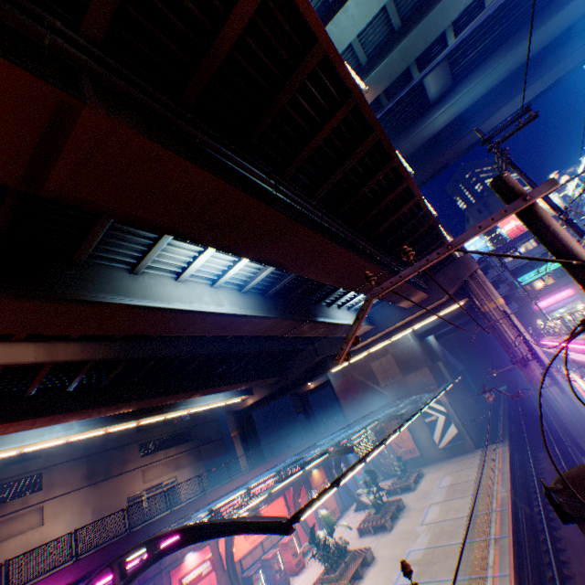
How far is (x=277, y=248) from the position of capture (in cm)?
990

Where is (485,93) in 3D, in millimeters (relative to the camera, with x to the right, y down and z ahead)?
(19952, -20518, 30188)

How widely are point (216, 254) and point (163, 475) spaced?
3854 centimetres

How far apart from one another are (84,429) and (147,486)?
2057cm

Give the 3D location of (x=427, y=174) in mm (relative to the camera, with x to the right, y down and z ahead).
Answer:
(17760, -15593, 38531)

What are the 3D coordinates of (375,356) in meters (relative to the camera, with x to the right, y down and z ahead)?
(10.45, 8.14, 36.94)

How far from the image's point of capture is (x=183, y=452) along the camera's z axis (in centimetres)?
4072

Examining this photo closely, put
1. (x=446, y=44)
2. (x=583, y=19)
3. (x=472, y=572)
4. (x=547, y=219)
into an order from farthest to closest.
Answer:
1. (x=583, y=19)
2. (x=446, y=44)
3. (x=472, y=572)
4. (x=547, y=219)

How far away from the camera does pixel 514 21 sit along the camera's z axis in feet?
85.9

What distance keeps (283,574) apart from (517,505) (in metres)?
15.7

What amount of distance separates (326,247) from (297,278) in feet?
17.2

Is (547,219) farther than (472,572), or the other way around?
(472,572)

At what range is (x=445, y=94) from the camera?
1177 inches

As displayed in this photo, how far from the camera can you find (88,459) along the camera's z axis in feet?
107

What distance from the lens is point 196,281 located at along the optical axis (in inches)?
489

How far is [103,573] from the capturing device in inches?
486

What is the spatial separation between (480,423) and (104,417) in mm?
42500

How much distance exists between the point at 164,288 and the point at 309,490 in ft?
81.2

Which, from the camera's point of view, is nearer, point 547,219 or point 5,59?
point 547,219

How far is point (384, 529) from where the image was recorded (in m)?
21.2

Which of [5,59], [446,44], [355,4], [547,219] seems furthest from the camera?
[446,44]

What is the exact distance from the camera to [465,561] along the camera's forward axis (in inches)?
563

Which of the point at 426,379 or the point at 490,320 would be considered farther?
the point at 426,379
